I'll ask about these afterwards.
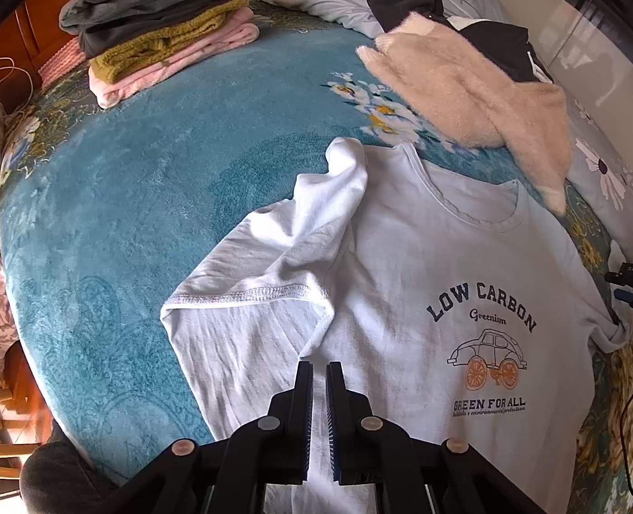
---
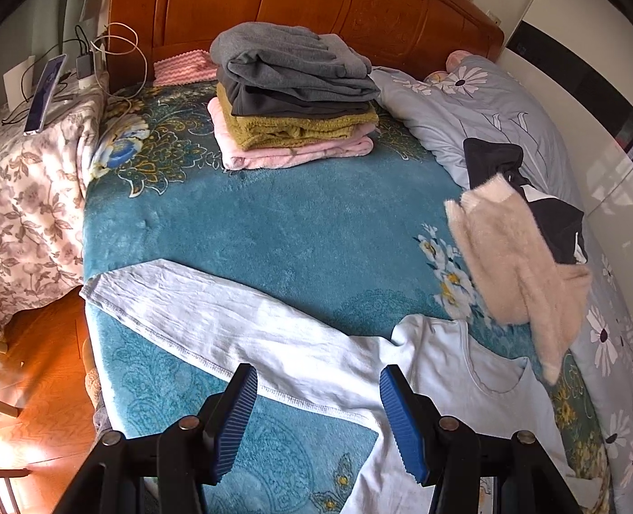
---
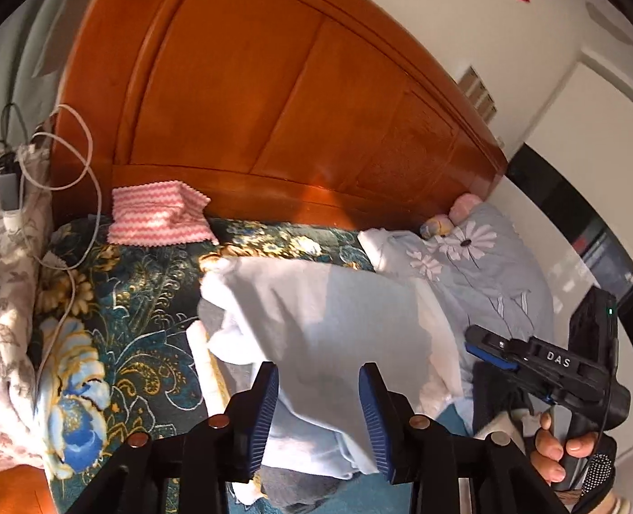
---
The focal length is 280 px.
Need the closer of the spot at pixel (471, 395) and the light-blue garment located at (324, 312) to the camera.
The light-blue garment located at (324, 312)

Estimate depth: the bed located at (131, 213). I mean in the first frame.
21.1cm

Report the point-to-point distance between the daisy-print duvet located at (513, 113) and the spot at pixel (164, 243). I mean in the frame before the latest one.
109.5cm

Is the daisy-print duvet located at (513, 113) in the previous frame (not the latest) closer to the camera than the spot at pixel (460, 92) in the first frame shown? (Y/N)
N

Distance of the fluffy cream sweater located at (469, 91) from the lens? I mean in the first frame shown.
27.7cm

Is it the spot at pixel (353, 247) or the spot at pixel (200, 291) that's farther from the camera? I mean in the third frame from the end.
The spot at pixel (353, 247)

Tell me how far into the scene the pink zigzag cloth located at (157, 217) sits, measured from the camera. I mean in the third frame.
45.2cm

